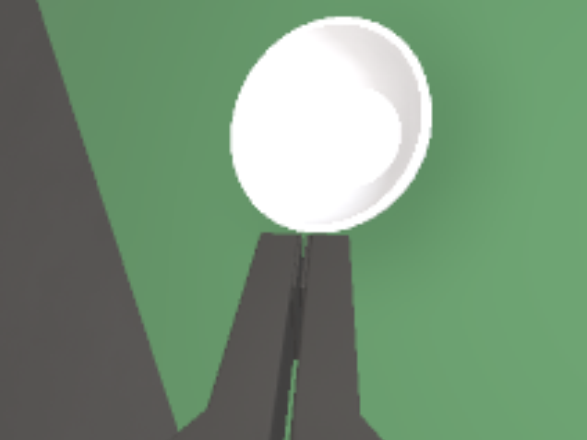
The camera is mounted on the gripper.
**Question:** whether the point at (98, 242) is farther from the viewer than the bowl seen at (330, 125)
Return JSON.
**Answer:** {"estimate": true}

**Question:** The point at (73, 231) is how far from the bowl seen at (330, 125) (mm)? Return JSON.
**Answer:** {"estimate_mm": 171}

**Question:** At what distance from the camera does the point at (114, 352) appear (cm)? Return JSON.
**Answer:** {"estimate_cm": 29.3}

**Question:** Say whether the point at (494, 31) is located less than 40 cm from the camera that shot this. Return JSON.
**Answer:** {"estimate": true}

